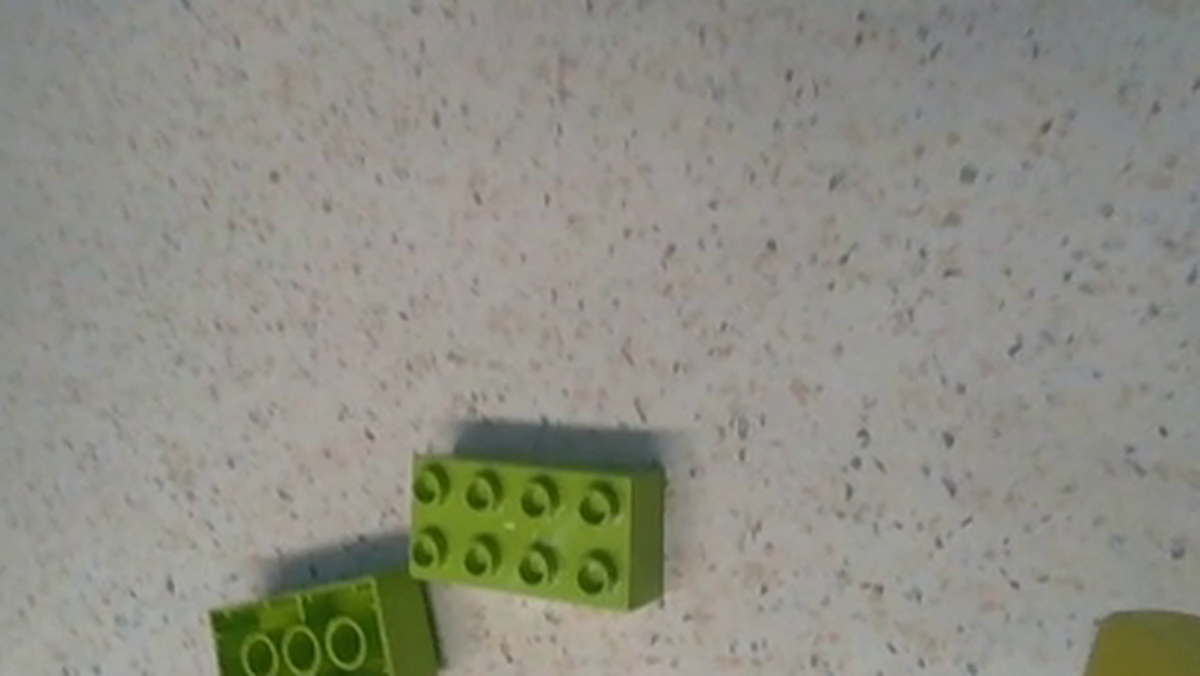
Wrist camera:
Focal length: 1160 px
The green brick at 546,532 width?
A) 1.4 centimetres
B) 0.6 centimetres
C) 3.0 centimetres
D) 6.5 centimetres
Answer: C
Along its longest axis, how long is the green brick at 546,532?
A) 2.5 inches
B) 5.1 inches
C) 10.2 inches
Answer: A
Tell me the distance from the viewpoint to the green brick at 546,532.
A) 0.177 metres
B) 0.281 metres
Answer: B
